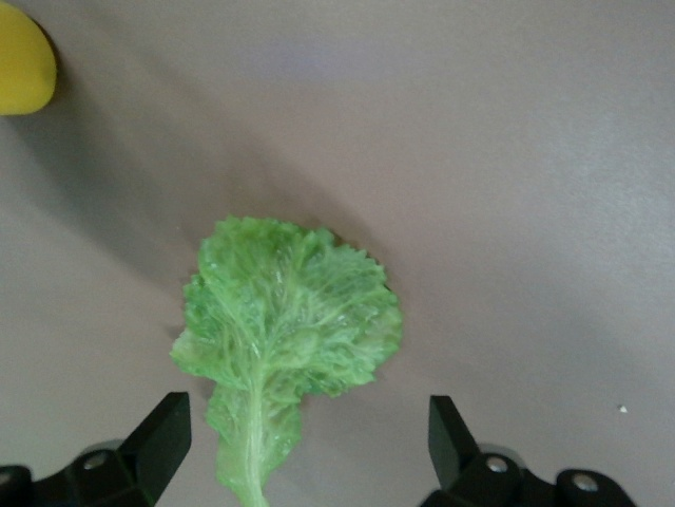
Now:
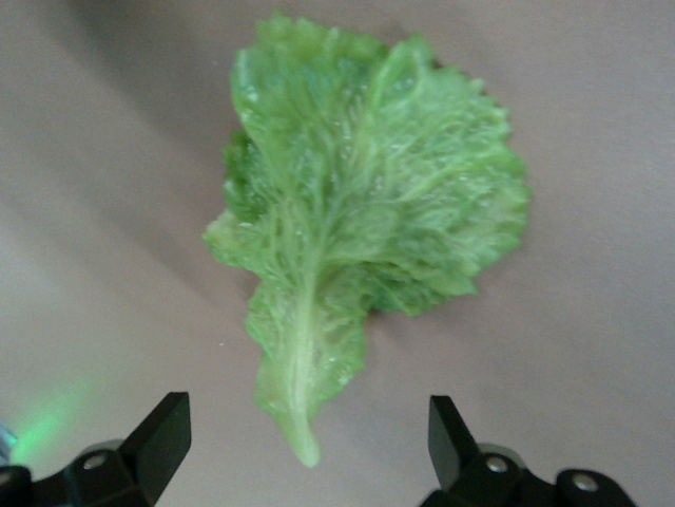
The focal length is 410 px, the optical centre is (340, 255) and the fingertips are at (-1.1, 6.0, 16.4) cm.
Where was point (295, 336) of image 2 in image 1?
[248, 425]
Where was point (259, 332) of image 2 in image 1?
[218, 422]
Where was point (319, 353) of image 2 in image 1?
[266, 434]
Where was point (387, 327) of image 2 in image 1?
[316, 405]
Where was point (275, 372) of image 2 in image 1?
[233, 453]
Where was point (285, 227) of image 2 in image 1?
[236, 342]
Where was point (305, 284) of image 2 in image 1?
[254, 386]
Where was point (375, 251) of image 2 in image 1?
[305, 362]
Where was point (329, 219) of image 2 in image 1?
[270, 340]
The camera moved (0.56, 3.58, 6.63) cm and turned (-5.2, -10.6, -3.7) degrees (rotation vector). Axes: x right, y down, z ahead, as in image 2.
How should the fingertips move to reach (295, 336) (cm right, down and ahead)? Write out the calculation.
In image 1: (248, 425)
Lens distortion: small
With the camera's turn undone = (248, 425) rotated by (5.2, 10.6, 3.7) degrees = (318, 376)
Disparity in y = 376 - 336 = 40 px
Pixels from centre = 376 - 255 = 121 px
Depth = (focal length * move down - pixels from centre * move ahead) / disparity = (410 * 3.58 - 121 * 6.63) / 40 = (1467.8 - 802.23) / 40 = 665.57 / 40 = 16.6 cm
Right of the camera = (x - centre x) * depth / focal length = (295 - 340) * 16.6 / 410 = -1.8 cm
Down from the camera = (y - centre y) * depth / focal length = (336 - 255) * 16.6 / 410 = 3.3 cm
Offset = (right, down, depth) - fingertips = (-1.8, 3.3, 16.6) - (-1.1, 6.0, 16.4) = (-0.7, -2.7, 0.2) cm
Between the fingers? no
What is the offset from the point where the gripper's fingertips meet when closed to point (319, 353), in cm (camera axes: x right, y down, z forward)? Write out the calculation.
In image 1: (266, 434)
Lens distortion: small
With the camera's turn undone = (266, 434) rotated by (5.2, 10.6, 3.7) degrees = (334, 386)
Disparity in y = 386 - 353 = 33 px
Pixels from centre = 386 - 255 = 131 px
Depth = (focal length * move down - pixels from centre * move ahead) / disparity = (410 * 3.58 - 131 * 6.63) / 33 = (1467.8 - 868.53) / 33 = 599.27 / 33 = 18.2 cm
Right of the camera = (x - centre x) * depth / focal length = (319 - 340) * 18.2 / 410 = -0.9 cm
Down from the camera = (y - centre y) * depth / focal length = (353 - 255) * 18.2 / 410 = 4.4 cm
Offset = (right, down, depth) - fingertips = (-0.9, 4.4, 18.2) - (-1.1, 6.0, 16.4) = (0.2, -1.6, 1.8) cm
Between the fingers? no
